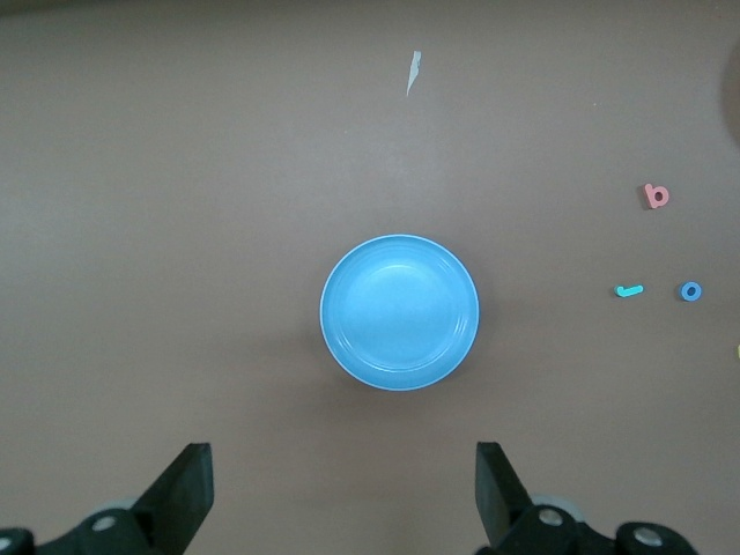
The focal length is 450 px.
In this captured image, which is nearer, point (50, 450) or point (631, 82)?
point (631, 82)

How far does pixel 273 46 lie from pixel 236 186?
175mm

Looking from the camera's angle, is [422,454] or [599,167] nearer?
[599,167]

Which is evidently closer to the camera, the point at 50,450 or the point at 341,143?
the point at 341,143

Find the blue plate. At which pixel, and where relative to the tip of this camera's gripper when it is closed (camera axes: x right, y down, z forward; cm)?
[399, 312], offset (4.3, -2.4, 41.0)

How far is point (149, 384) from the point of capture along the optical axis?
1.948ft

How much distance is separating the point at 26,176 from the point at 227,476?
47.0cm

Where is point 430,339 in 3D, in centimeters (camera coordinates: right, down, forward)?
(7.3, 7.3, 57.6)

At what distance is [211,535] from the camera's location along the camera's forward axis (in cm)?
61.6

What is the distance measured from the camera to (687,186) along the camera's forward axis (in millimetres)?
556

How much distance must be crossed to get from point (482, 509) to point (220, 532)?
60.1 centimetres

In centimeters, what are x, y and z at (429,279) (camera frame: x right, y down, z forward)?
(7.1, -0.4, 56.8)

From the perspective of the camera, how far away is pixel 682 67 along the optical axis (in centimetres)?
53.8

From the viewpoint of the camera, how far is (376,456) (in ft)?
1.962

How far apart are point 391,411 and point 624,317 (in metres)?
0.327

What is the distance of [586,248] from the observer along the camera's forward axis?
567 mm

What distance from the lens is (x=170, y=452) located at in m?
0.604

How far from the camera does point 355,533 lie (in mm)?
612
